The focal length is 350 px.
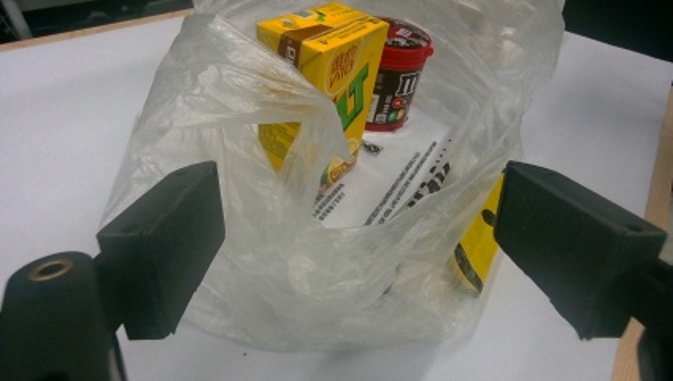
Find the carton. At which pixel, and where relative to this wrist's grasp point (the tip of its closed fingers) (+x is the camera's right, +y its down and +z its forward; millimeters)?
[321,78], offset (-17, -56, 54)

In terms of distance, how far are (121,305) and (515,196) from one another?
0.09 m

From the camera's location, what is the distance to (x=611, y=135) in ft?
1.15

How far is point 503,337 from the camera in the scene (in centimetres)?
18.1

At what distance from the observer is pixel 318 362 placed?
160 mm

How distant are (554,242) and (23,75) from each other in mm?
396

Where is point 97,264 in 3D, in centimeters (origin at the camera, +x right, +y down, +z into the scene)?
(-4.3, 1.3, 6.2)

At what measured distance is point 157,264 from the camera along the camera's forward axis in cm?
6.4

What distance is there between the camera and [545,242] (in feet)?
0.25

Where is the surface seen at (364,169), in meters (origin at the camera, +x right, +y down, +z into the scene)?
(0.021, -0.017, 0.263)

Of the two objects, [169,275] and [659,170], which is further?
[659,170]

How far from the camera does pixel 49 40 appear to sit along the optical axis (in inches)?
13.25

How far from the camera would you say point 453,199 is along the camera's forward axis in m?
0.21

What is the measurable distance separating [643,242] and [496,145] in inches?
8.98

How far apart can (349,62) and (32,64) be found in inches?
12.06

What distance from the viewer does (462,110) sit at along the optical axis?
0.32 m

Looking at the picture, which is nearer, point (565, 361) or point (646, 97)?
point (565, 361)

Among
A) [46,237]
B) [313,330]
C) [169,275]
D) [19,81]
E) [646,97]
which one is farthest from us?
[646,97]

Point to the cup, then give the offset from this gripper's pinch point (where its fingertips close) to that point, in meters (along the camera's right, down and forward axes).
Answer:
[402, 75], offset (0.041, -0.090, 0.152)
